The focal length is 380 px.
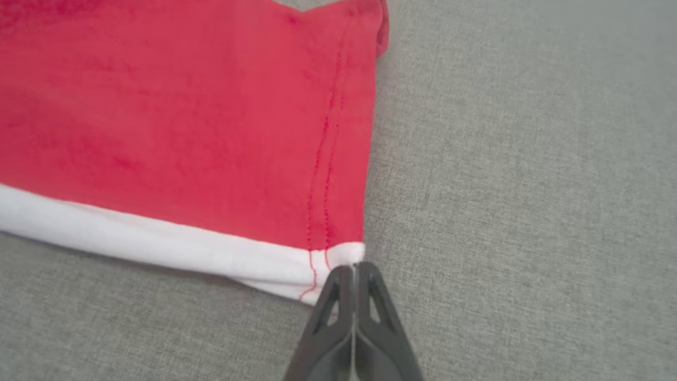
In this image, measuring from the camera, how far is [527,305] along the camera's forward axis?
0.431 ft

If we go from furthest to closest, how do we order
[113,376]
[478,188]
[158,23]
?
1. [158,23]
2. [478,188]
3. [113,376]

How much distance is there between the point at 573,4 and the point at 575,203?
161 millimetres

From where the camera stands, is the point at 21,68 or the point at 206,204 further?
the point at 21,68

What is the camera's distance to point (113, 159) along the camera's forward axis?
0.472ft

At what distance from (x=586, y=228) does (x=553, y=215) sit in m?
0.01

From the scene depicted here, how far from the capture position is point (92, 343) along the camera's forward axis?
11.9cm

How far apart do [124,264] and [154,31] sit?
0.11 metres

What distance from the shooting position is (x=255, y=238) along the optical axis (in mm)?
129

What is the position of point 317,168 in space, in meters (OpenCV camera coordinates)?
(-0.008, -0.008, 0.140)

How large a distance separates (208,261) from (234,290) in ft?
0.04

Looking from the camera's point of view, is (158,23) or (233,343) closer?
(233,343)

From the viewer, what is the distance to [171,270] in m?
0.13

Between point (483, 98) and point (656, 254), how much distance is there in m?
0.10

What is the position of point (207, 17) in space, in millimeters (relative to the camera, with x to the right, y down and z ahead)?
(-63, -83, 185)

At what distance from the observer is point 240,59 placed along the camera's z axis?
0.17 meters

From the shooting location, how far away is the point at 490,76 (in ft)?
0.63

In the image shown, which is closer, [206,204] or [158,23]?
[206,204]

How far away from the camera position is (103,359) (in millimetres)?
117

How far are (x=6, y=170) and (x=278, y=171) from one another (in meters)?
0.10

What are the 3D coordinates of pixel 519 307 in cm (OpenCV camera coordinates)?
(6.4, 4.2, 13.1)

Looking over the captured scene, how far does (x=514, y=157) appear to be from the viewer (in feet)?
0.54

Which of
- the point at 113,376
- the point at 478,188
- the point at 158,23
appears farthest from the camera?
the point at 158,23
